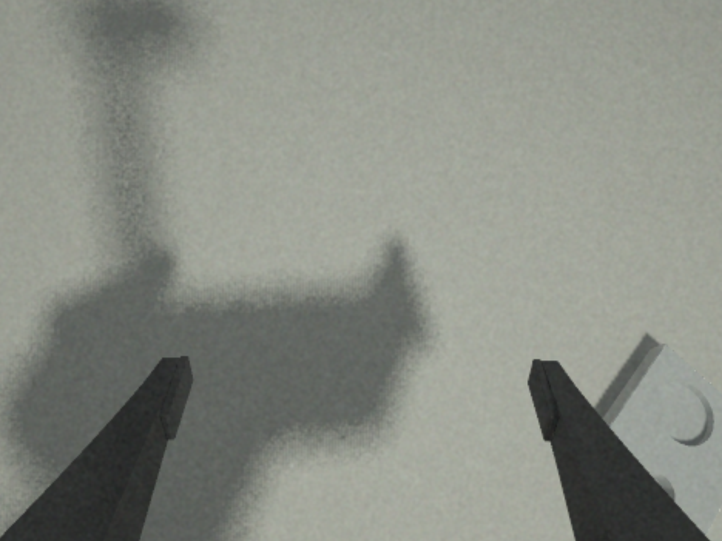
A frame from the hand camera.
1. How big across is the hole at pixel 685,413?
3 cm
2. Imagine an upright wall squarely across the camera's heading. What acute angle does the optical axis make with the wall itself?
24 deg
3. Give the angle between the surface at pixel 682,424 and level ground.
0 deg
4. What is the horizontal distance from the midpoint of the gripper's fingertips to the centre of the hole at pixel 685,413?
15 cm
